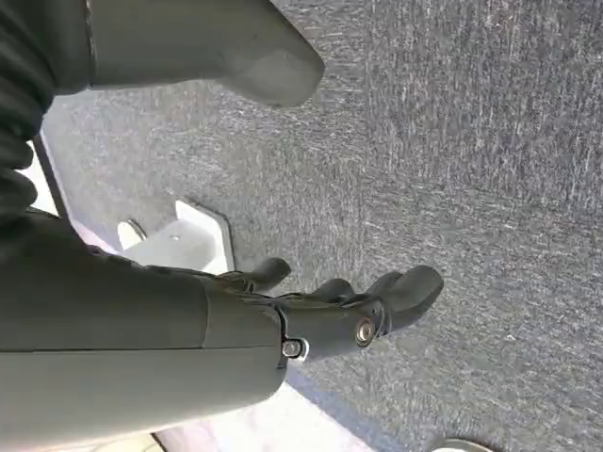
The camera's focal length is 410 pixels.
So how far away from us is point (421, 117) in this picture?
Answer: Approximately 68.5 centimetres.
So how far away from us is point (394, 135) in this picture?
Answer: Approximately 73.8 centimetres.
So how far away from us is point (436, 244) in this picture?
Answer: Approximately 74.6 centimetres.
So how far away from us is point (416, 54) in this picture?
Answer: Approximately 65.4 centimetres.
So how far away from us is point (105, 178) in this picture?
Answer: Approximately 218.0 centimetres.
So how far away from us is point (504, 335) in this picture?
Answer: Approximately 70.1 centimetres.
